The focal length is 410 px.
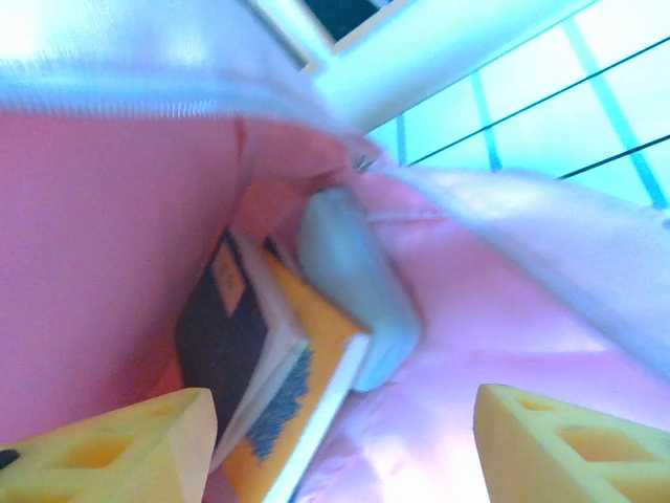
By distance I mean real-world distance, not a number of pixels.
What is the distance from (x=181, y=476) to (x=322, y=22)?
50.3 cm

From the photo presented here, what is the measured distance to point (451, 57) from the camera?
493 mm

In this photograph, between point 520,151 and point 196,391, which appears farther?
point 520,151

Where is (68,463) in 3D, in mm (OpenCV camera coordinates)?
(-43, 34, 66)

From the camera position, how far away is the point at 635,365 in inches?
9.40

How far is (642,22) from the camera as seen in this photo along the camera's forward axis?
1.199 ft

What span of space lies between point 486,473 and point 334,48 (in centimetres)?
50.6

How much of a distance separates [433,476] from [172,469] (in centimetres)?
25.2

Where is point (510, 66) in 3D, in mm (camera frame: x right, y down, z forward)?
(191, -206, 446)

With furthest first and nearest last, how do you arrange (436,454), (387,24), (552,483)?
(387,24)
(436,454)
(552,483)

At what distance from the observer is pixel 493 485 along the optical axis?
83mm

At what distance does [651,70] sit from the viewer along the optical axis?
0.337 metres

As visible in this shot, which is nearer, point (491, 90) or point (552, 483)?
point (552, 483)

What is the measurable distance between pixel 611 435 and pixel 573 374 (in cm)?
21.8

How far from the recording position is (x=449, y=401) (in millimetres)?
290

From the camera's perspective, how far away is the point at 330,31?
0.481 m

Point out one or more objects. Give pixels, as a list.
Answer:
- pale blue case [356,287]
- orange book [309,383]
- dark book [225,324]

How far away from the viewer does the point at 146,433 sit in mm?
70
